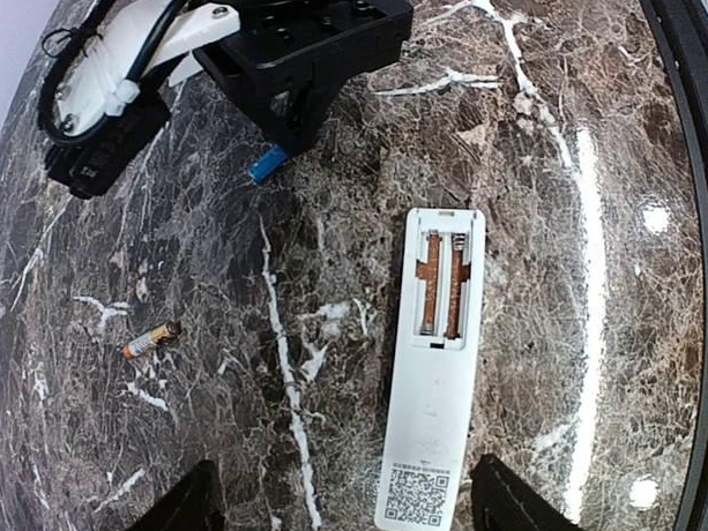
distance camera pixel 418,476 The depth is 152 millimeters.
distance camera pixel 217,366 The depth is 211 millimeters.
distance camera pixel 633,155 The depth is 168 millimeters.
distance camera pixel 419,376 The depth is 161 millimeters.
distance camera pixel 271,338 The depth is 205 millimeters.
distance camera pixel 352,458 The depth is 182 millimeters.
